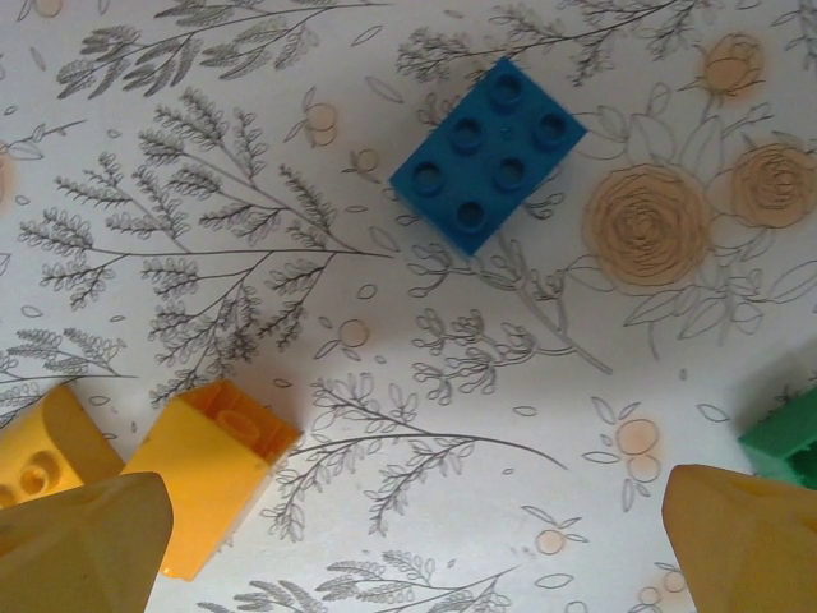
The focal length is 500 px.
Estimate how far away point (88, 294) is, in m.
0.162
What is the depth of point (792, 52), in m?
0.152
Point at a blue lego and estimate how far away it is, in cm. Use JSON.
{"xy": [487, 142], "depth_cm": 13.7}
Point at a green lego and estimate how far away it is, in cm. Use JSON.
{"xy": [785, 439], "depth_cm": 13.4}
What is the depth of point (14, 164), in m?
0.163
